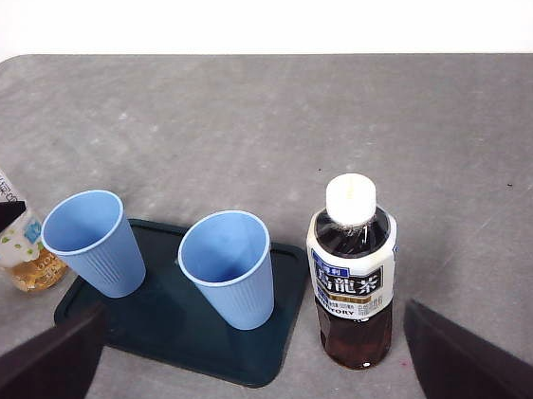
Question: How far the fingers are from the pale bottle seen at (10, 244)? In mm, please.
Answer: 412 millimeters

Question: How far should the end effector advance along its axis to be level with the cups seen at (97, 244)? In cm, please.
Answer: 26.2 centimeters

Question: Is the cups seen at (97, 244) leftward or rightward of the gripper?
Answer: left

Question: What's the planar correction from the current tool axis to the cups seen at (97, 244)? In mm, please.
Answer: left: 149 millimeters, then down: 102 millimeters

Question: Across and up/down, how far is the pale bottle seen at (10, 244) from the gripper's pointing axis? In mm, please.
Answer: left: 254 millimeters, then down: 120 millimeters

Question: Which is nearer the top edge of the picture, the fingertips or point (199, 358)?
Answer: the fingertips

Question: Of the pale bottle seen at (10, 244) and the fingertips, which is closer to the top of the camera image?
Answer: the pale bottle seen at (10, 244)

